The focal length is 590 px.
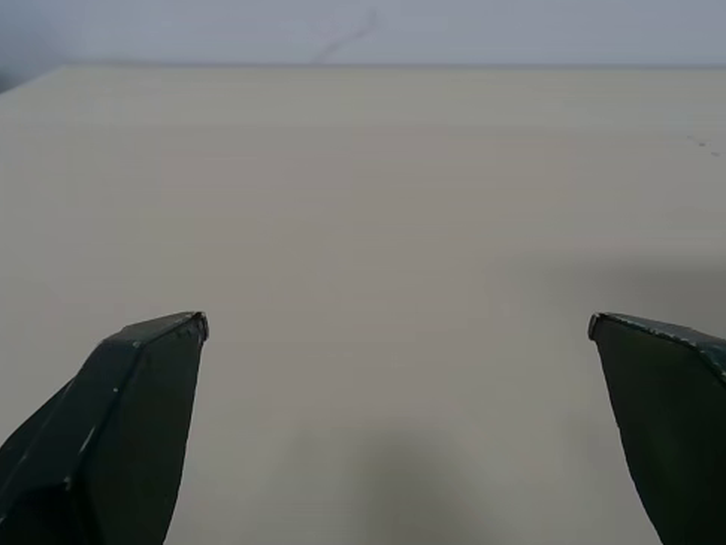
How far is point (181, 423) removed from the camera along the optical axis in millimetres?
88

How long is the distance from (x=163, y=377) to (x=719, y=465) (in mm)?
72

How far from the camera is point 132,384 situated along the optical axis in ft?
0.23

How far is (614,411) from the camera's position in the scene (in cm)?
9.5

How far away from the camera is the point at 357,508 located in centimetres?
12.9

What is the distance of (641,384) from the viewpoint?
0.09m

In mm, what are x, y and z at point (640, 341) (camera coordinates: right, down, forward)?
(42, 10, 89)

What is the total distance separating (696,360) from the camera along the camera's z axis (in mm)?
75

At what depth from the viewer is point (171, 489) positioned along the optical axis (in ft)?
0.27

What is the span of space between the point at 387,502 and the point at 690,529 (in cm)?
7.0

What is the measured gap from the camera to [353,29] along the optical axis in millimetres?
563

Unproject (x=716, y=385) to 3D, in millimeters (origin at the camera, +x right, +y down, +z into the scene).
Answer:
(43, 14, 71)

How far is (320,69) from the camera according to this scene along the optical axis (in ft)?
1.96

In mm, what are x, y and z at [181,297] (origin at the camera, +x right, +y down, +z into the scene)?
(-70, 10, 223)
